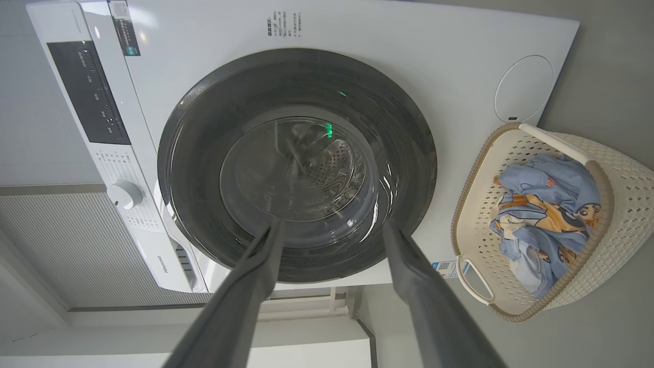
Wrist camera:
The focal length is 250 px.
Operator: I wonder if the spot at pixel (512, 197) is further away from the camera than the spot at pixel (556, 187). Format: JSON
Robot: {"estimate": true}
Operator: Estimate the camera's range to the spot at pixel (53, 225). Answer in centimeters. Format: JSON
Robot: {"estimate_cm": 126.6}
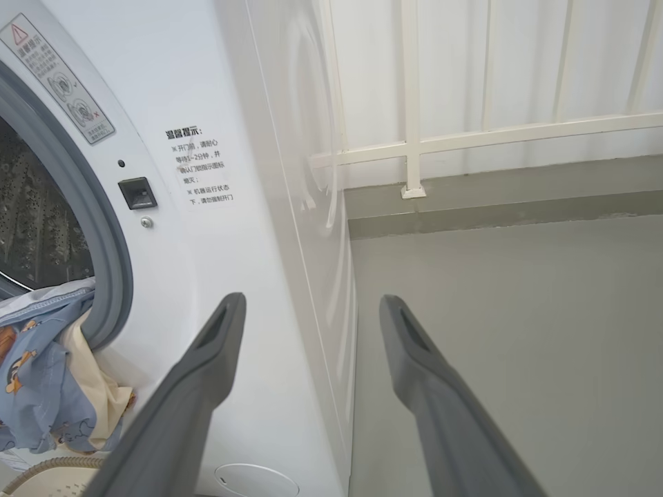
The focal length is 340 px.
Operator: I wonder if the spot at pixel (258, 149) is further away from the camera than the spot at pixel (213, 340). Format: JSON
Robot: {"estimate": true}
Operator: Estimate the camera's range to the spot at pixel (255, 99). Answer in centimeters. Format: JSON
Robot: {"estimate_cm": 18.4}
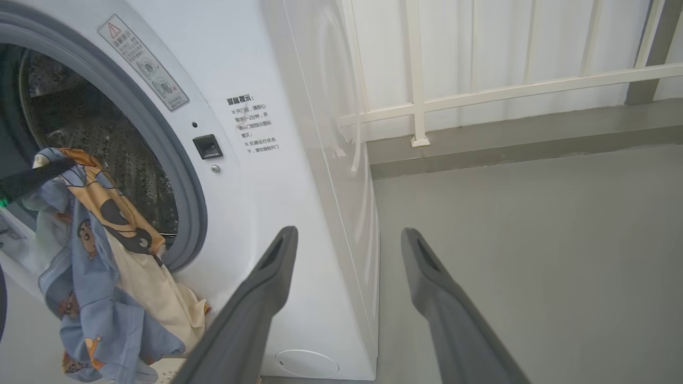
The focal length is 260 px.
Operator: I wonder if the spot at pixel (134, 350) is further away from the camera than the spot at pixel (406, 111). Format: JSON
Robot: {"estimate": false}
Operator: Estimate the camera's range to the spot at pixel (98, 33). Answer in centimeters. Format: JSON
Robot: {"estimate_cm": 19.2}
